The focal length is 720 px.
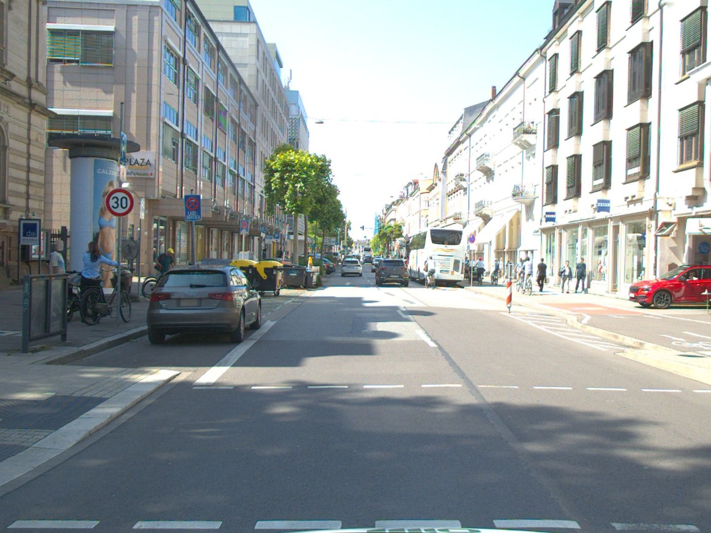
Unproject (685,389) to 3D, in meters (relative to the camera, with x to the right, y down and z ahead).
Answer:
(4.34, 1.55, 9.27)

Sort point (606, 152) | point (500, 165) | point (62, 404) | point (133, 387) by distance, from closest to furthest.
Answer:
point (62, 404) < point (133, 387) < point (606, 152) < point (500, 165)

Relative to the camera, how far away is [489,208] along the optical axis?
63924mm

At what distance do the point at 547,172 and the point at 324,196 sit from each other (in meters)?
15.0

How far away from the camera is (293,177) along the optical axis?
3984cm

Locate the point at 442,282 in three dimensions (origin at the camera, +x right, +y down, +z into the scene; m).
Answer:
(5.61, 0.97, 45.81)

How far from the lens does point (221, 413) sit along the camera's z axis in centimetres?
746

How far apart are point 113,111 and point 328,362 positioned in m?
32.8

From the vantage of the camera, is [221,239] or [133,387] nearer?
[133,387]

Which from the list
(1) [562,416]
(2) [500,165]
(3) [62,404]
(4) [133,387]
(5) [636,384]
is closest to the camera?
(1) [562,416]

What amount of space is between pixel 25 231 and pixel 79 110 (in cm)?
1549

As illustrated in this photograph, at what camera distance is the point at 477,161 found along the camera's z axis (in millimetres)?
64540

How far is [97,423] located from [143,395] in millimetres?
1489

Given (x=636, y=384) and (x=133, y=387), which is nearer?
(x=133, y=387)

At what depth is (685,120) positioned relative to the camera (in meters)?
26.7

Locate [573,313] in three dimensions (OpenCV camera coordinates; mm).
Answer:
(7296, 1497, 23711)

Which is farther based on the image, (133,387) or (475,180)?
(475,180)

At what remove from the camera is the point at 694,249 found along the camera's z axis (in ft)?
92.3

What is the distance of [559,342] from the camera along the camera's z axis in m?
14.6

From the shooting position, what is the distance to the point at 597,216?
3545cm

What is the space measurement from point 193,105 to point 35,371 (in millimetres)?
41400

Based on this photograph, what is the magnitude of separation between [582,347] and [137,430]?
373 inches

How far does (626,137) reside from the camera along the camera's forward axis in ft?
106
